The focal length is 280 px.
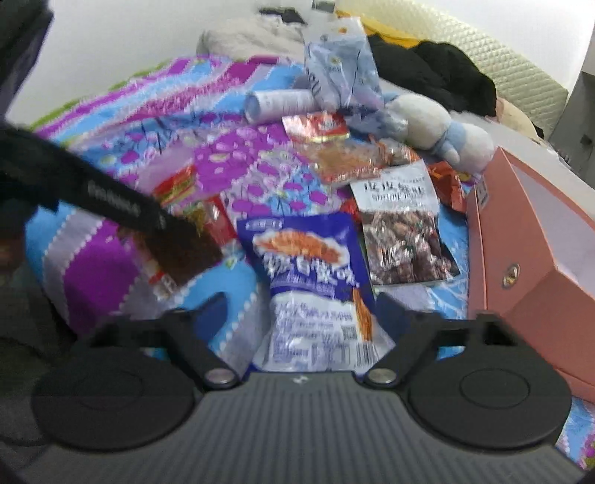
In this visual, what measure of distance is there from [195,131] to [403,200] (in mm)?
295

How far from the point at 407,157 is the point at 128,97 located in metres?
0.549

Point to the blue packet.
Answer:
(309, 268)

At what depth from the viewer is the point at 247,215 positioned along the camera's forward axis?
10.78 inches

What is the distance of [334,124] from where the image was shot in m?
0.447

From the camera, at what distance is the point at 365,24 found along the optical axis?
1.424 meters

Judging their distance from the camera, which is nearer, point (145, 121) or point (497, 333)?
point (497, 333)

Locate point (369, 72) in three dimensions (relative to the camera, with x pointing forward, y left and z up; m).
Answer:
(0.506, -0.144, 0.333)

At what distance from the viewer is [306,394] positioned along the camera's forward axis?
0.167 feet

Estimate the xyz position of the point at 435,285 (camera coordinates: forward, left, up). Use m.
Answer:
(0.274, -0.146, -0.060)

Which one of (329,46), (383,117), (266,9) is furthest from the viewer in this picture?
(266,9)

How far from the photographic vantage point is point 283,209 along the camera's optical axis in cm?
29.2

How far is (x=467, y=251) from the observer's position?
32.6 centimetres

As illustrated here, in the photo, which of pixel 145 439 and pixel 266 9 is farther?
pixel 266 9

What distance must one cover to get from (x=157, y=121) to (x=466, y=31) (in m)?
2.002

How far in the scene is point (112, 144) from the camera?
28.4 cm

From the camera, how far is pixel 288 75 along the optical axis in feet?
1.886

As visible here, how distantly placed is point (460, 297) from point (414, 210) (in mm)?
115
